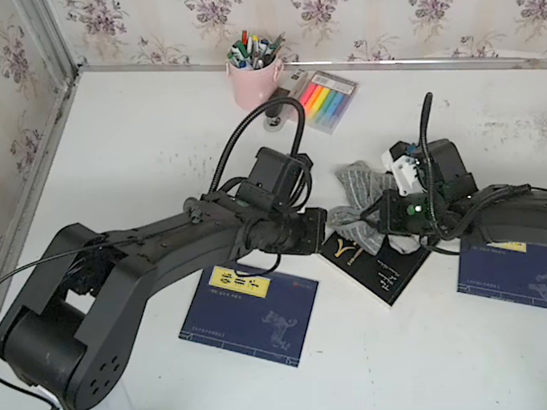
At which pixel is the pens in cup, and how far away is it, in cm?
(252, 52), 112.7 cm
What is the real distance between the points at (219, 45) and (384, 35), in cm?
35.1
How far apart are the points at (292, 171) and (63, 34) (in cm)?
70.6
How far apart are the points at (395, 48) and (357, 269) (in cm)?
53.1
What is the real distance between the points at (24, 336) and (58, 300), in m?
0.039
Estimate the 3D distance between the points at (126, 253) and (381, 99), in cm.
74.1
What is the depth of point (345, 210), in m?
0.996
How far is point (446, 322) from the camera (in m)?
0.899
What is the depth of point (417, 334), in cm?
88.3
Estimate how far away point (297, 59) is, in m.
1.270
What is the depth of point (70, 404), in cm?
46.4
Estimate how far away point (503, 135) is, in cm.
112.6
